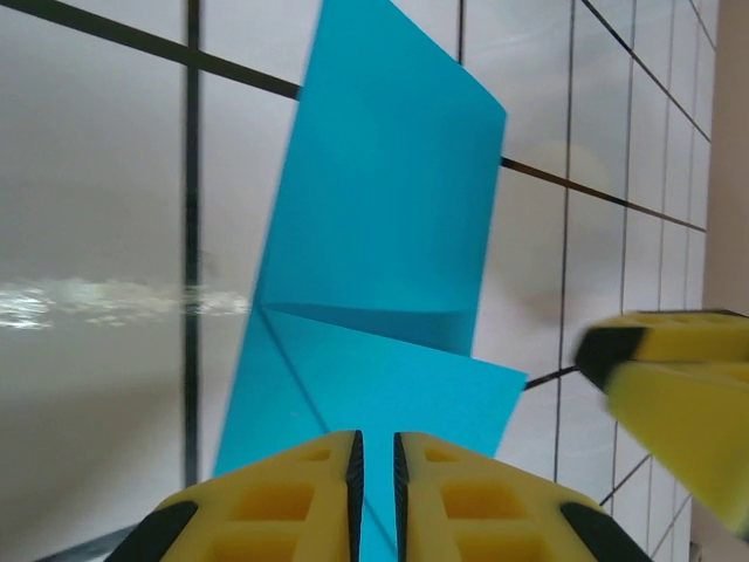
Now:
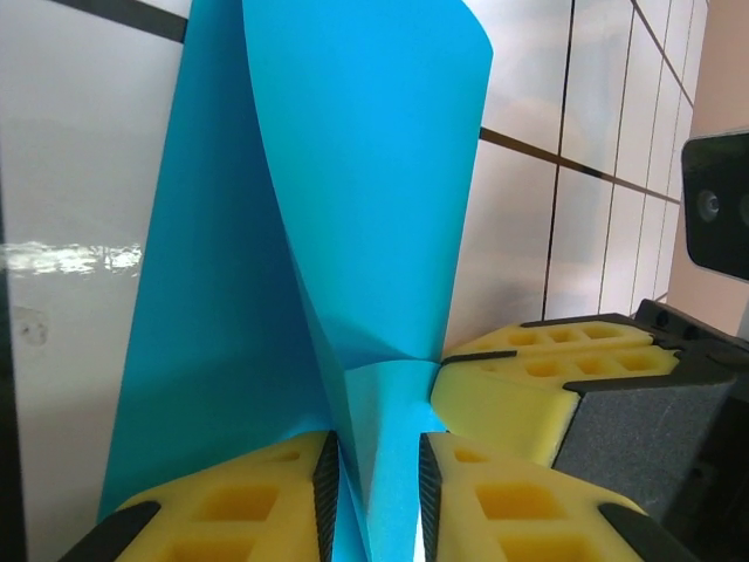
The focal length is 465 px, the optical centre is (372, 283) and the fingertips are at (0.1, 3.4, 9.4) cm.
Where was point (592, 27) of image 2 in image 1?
[592, 79]
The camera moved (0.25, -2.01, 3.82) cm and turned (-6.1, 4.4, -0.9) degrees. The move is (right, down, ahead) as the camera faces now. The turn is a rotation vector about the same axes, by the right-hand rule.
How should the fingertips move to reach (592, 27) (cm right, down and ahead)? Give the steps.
Match in image 1: (592, 79)
Lens distortion: small
With the camera's turn undone = (592, 79) rotated by (6.1, -4.4, 0.9) degrees = (564, 28)
Disparity in x = 564 − 592 = -28 px
Pixels from centre = 564 − 372 = 192 px
Depth = (focal length × move right − pixels from centre × move ahead) ÷ disparity = (465 × 0.25 − 192 × 3.82) ÷ (-28) = (116.25 − 733.44) ÷ (-28) = -617.19 ÷ (-28) = 22.0 cm
Right of the camera ≈ 10.6 cm
Down from the camera ≈ -12.3 cm
Offset = (right, down, depth) − fingertips = (10.6, -12.3, 22.0) − (0.1, 3.4, 9.4) = (10.5, -15.7, 12.6) cm
Would the fingertips close on that exact spot? no
